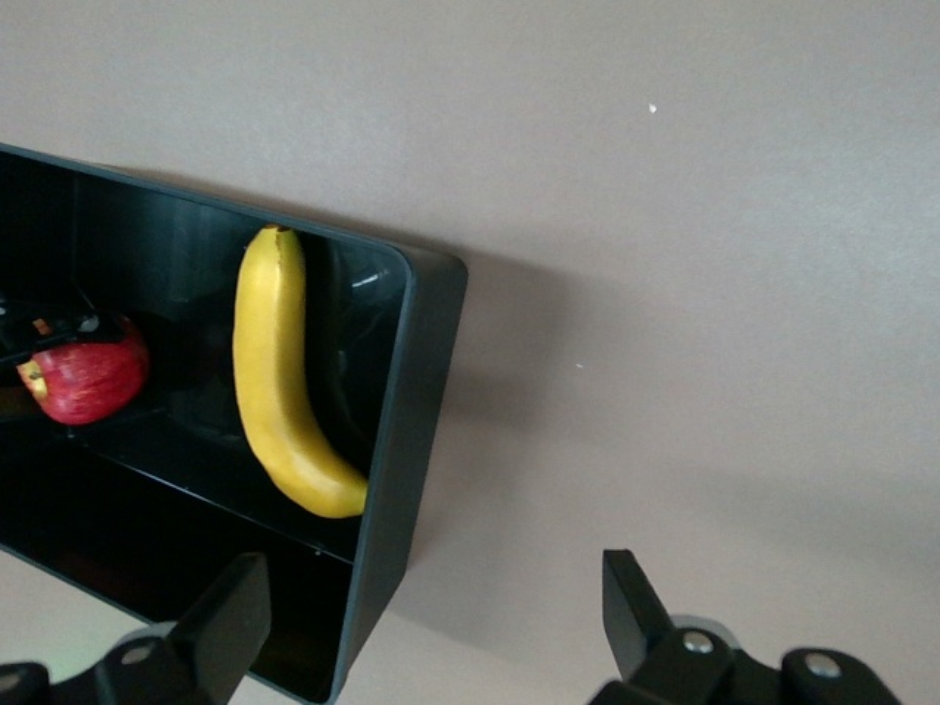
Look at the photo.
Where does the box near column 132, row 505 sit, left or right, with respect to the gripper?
left
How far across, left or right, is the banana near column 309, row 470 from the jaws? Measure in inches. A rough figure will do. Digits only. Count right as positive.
-3
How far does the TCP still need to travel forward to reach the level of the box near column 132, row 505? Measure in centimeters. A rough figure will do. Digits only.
23
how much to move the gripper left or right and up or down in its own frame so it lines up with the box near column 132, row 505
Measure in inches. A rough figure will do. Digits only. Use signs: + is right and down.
(-9, 3)
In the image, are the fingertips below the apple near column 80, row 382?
yes
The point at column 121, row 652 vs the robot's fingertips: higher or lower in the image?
lower
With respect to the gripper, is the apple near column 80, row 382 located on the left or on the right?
left
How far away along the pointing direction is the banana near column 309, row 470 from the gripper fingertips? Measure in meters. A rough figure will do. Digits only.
0.18
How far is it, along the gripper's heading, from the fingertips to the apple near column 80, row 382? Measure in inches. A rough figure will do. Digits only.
8
